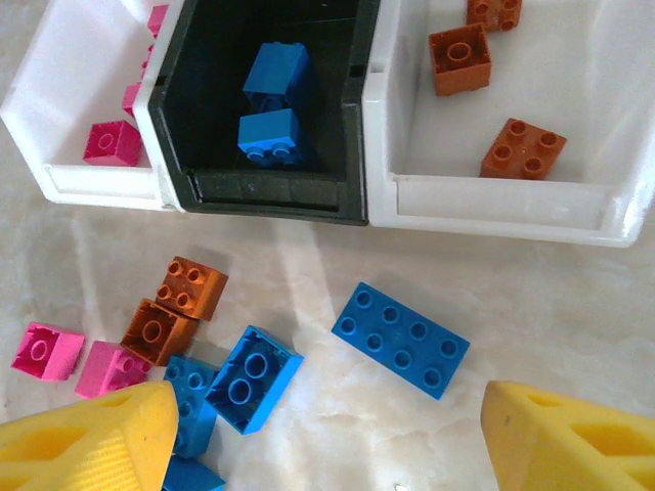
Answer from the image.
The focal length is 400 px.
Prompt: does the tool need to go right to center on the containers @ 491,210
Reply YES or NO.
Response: YES.

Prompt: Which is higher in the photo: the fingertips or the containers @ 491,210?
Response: The containers @ 491,210 is higher in the photo.

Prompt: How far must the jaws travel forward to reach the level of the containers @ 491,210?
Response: Around 4.3 in forward.

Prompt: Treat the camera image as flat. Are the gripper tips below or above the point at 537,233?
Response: The gripper tips appear below the point at 537,233 in the camera image.

